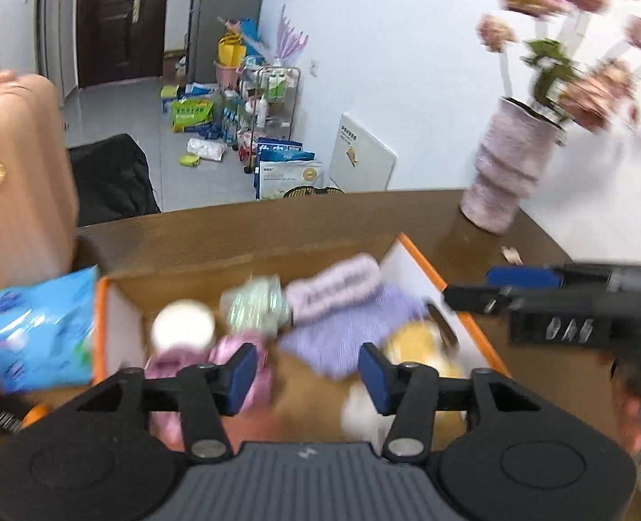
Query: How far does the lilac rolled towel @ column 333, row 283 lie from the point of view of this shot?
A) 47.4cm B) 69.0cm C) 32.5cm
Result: C) 32.5cm
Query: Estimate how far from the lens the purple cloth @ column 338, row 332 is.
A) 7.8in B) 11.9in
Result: B) 11.9in
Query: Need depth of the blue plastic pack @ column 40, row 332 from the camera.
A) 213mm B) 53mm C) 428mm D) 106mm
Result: A) 213mm
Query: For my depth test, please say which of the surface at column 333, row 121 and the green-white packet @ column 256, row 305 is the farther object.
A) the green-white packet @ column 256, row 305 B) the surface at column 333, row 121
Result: B) the surface at column 333, row 121
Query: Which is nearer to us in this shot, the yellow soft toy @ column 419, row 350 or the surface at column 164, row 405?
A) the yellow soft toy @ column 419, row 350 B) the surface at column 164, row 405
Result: B) the surface at column 164, row 405
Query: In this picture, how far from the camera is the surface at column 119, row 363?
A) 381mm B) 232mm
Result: B) 232mm
